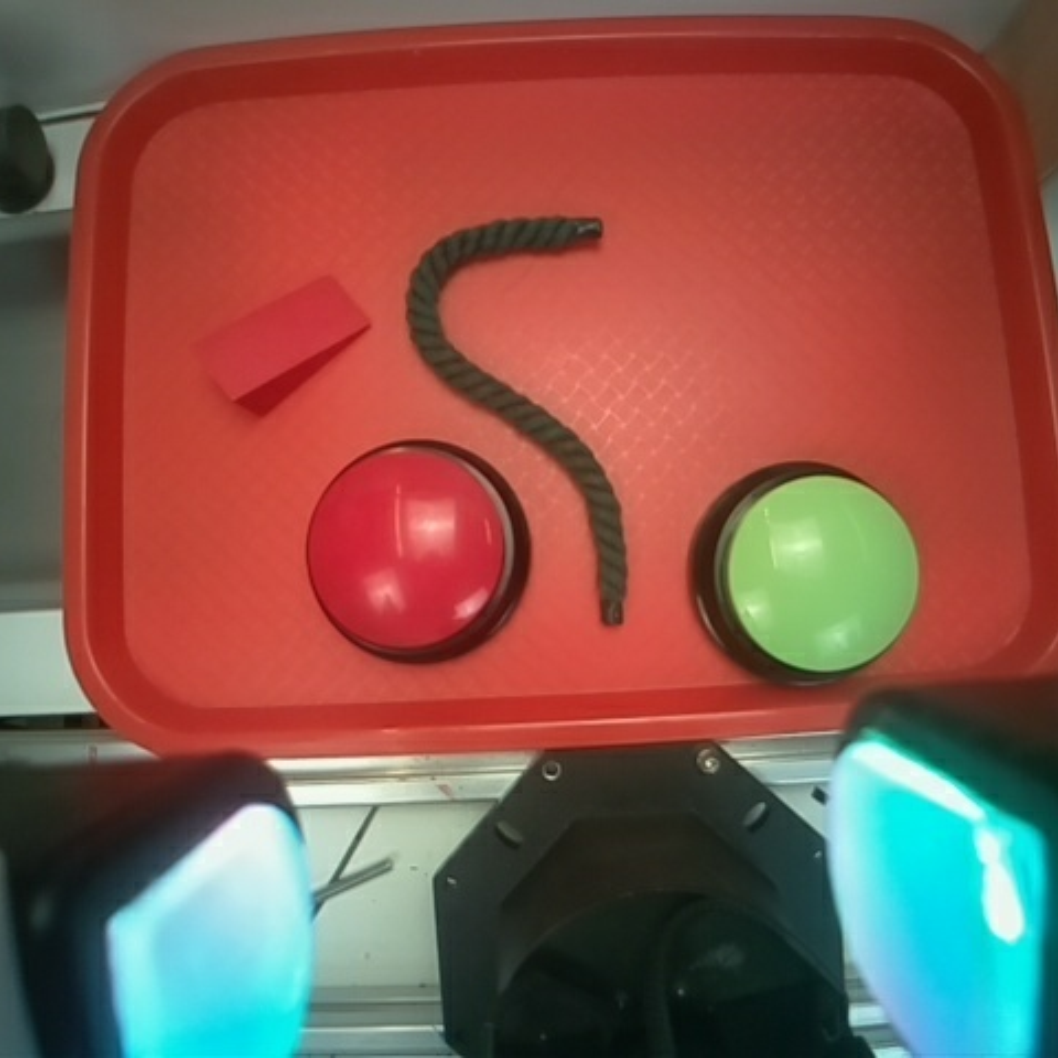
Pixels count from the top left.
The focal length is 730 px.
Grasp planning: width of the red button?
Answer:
3.3in
